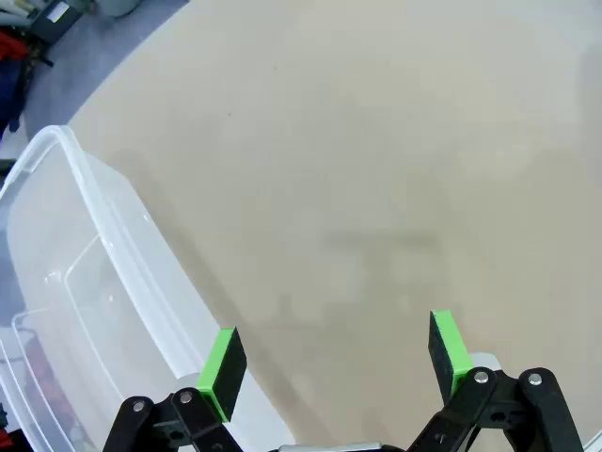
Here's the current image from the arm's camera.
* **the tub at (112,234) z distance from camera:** 7.1 inches.
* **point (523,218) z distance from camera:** 8.7 inches.
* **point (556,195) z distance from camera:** 8.5 inches.
